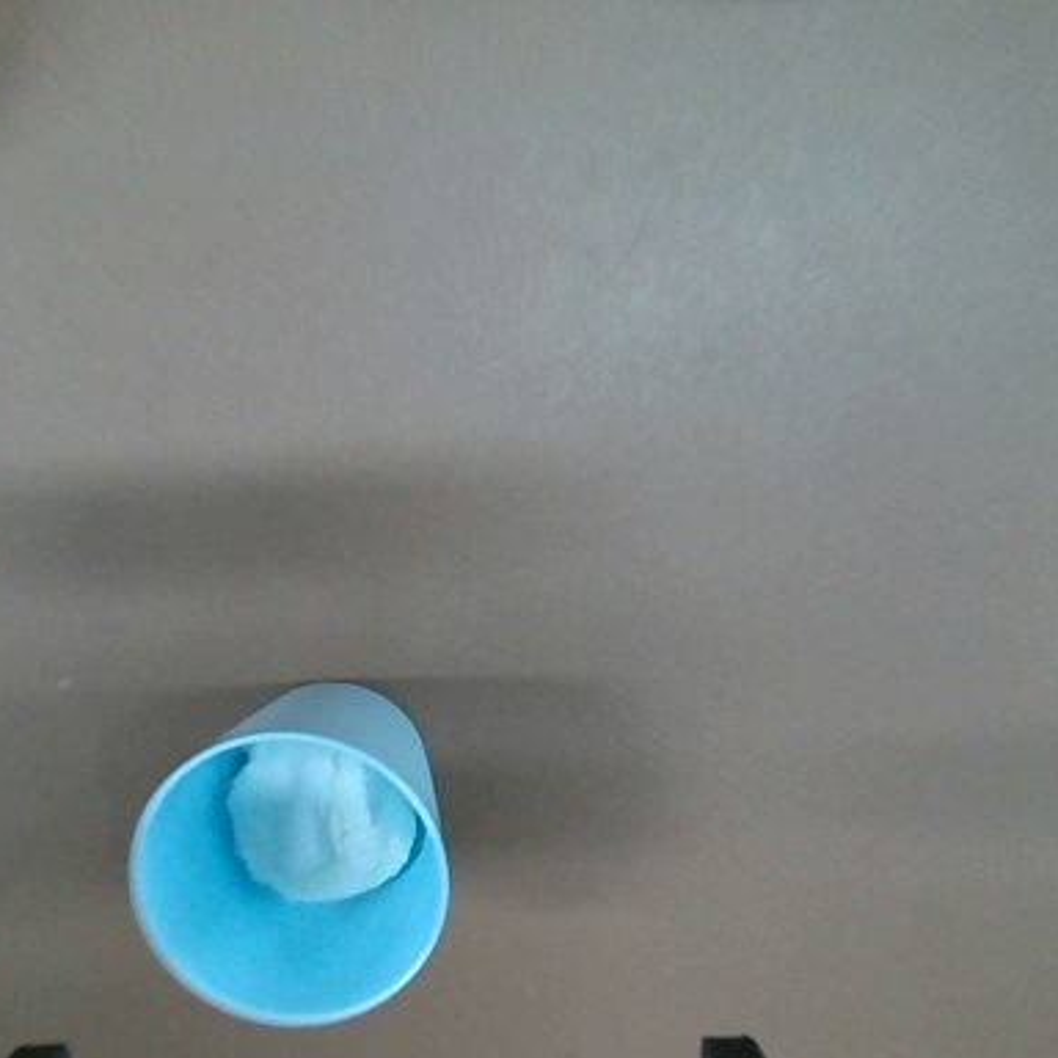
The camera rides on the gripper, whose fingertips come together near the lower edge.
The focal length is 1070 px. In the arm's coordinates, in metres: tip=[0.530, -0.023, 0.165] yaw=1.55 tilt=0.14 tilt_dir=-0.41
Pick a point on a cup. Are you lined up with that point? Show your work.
Cup: at (279, 962)
Where the gripper would land: (436, 803)
Offset right in the picture: about -0.043 m
Offset up in the picture: about -0.047 m
Picture right, in the arm's axes = (cos(yaw), sin(yaw)) = (cos(1.55), sin(1.55)) = (0.021, 1.000)
Picture up, in the arm's axes = (-sin(yaw), cos(yaw)) = (-1.000, 0.021)
Move = offset right * picture right + offset up * picture up = -0.043 * (0.021, 1.000) + (-0.047) * (-1.000, 0.021) = (0.046, -0.044) m
Target = tip + move = (0.530, -0.023) + (0.046, -0.044) = (0.576, -0.067) m
Distance to move = sqrt(0.046^2 + (-0.044)^2) = 0.064 m
Lined up (within 0.02 m)? 0.064 >= 0.02, so no
